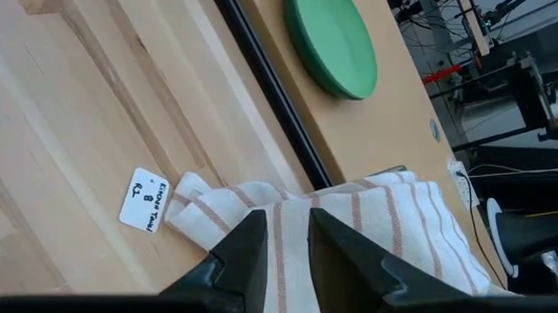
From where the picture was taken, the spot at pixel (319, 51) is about 58 centimeters away.
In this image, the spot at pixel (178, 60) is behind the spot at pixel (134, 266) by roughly 10 centimeters.
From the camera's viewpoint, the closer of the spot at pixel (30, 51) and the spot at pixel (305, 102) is the spot at pixel (30, 51).
